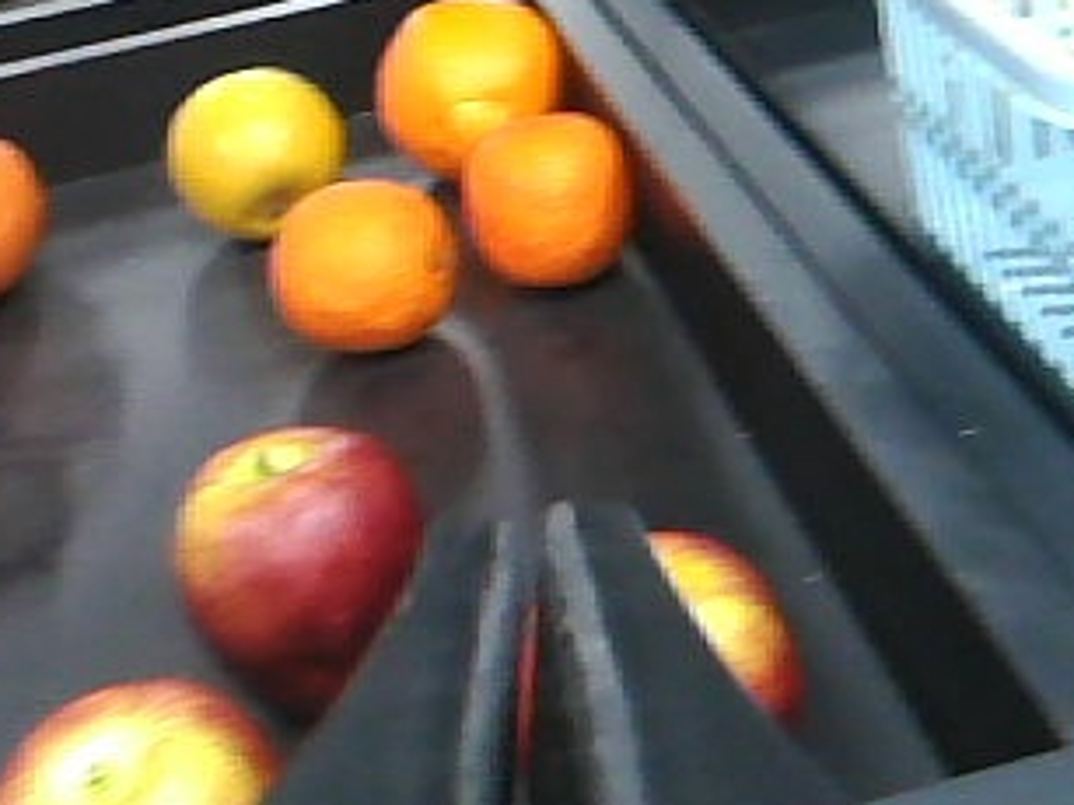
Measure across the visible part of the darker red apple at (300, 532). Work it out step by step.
Real span ~ 7.5 cm
Edge pixels: (222, 651), (365, 435)
Span in the image = sqrt((365 - 222)**2 + (651 - 435)**2) = 259 px
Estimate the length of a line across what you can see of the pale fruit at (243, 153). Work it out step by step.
Real span ~ 8.6 cm
Edge pixels: (187, 205), (317, 87)
Span in the image = sqrt((317 - 187)**2 + (205 - 87)**2) = 176 px
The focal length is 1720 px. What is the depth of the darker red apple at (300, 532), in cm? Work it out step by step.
Depth = focal length * real span / span in the image = 1720 * 7.5 / 259 = 49.8 cm
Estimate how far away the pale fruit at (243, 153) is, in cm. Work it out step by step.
Depth = focal length * real span / span in the image = 1720 * 8.6 / 176 = 84.0 cm
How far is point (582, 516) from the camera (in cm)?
13.8
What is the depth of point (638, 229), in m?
0.769
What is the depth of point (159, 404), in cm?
73.3
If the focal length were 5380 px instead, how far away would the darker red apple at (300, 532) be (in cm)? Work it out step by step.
Depth = focal length * real span / span in the image = 5380 * 7.5 / 259 = 155.8 cm
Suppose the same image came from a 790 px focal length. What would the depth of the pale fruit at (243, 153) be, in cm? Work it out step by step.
Depth = focal length * real span / span in the image = 790 * 8.6 / 176 = 38.6 cm
